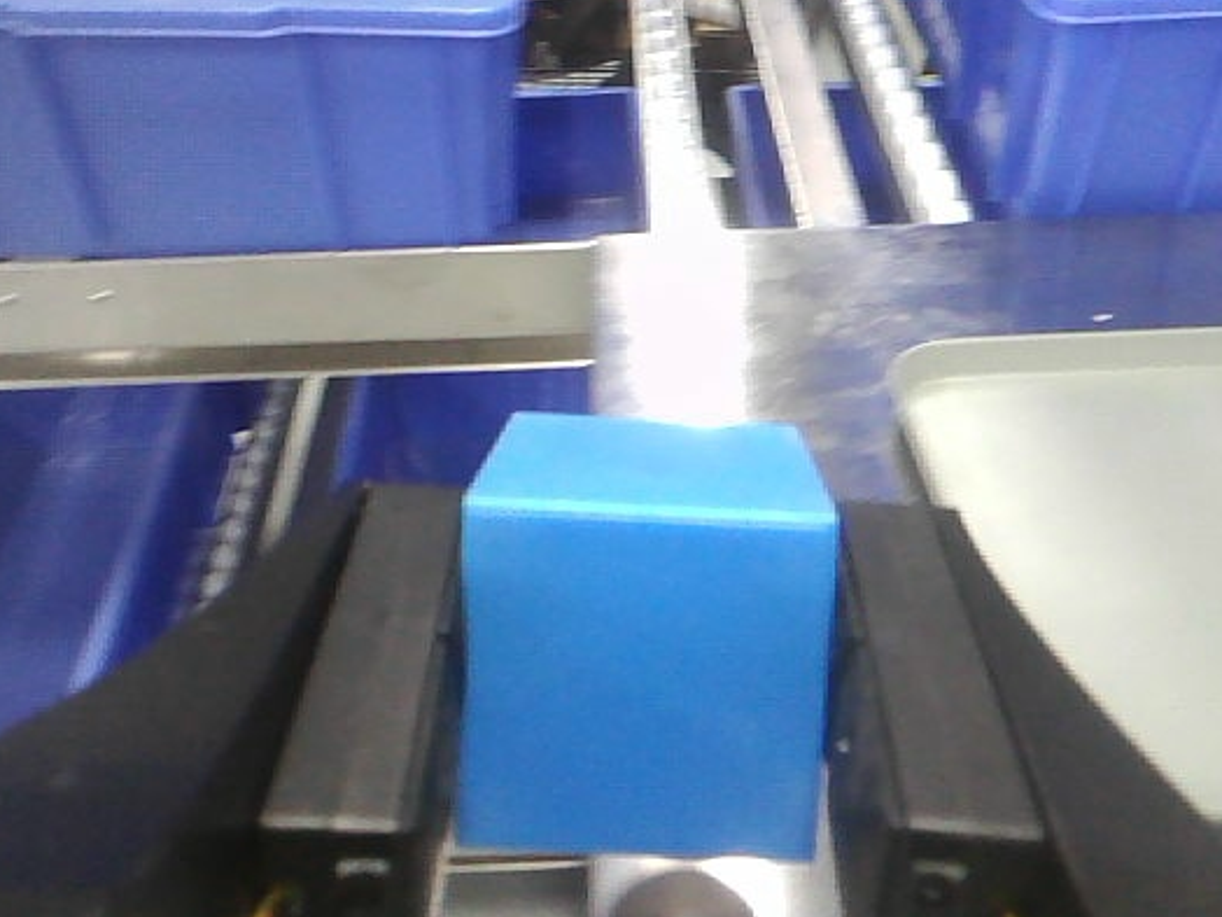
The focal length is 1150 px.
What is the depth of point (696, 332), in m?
0.572
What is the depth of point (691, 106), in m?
0.808
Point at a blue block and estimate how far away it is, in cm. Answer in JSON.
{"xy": [654, 561], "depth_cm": 10.4}
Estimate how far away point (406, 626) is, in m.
0.097
